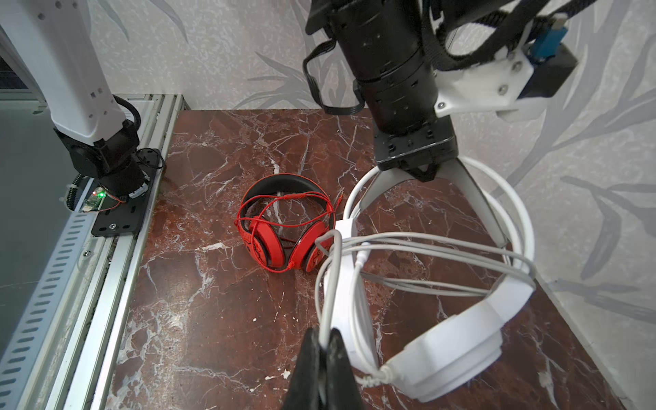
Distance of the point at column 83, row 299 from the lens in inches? 13.4
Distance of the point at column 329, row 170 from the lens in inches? 21.5
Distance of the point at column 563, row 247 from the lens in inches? 17.1
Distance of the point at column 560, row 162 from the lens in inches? 16.9
